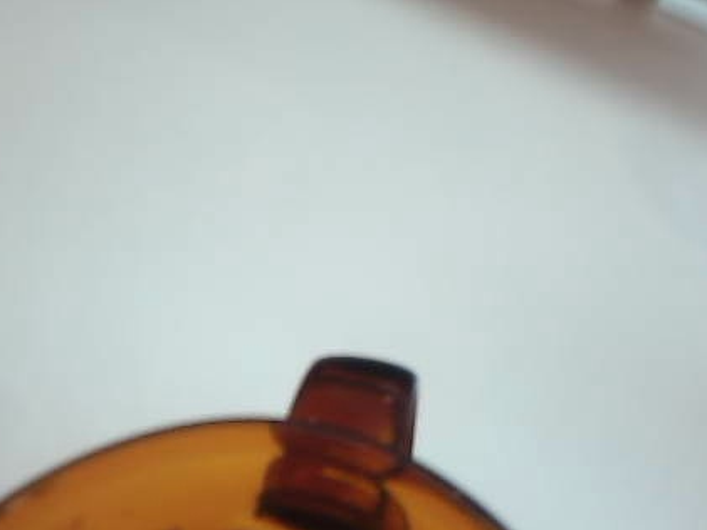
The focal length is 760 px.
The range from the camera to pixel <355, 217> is 320 millimeters.
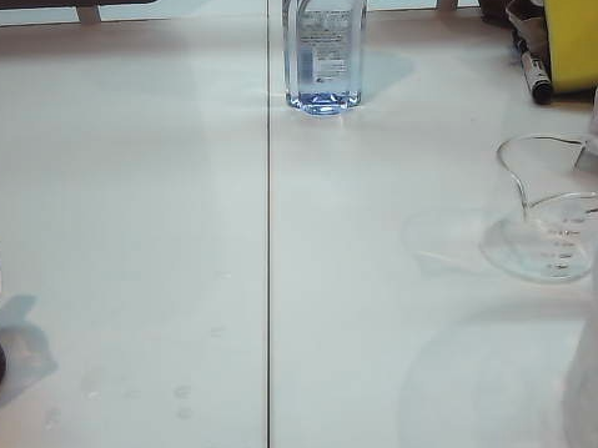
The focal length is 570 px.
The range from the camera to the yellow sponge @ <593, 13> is 445 millimeters.
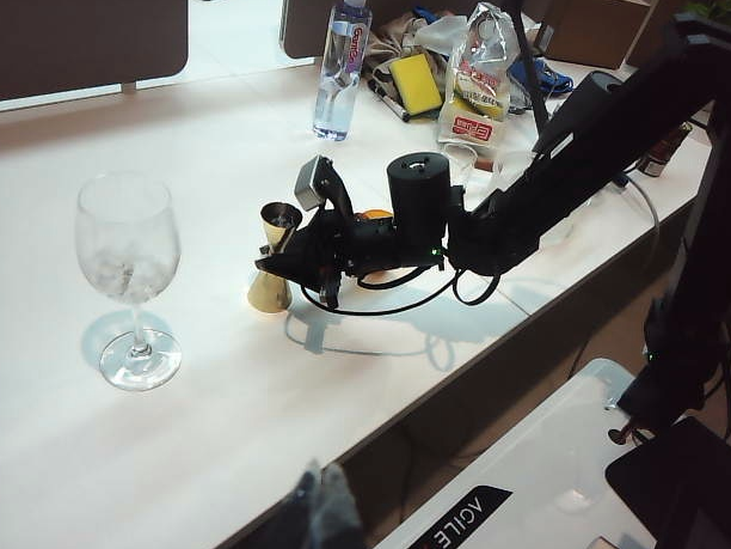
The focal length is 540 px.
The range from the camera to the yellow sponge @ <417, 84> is 1033 millimeters.
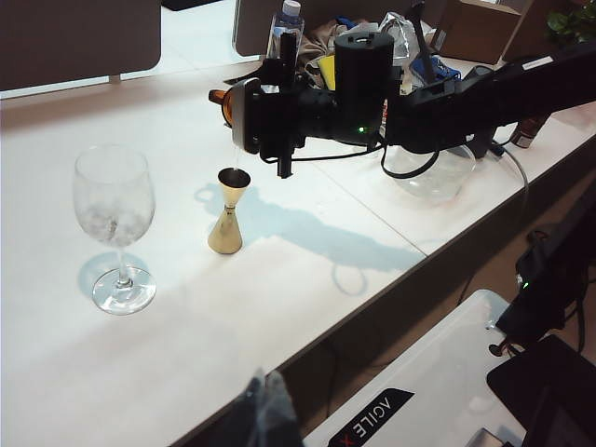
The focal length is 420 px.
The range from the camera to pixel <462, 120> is 447 millimeters.
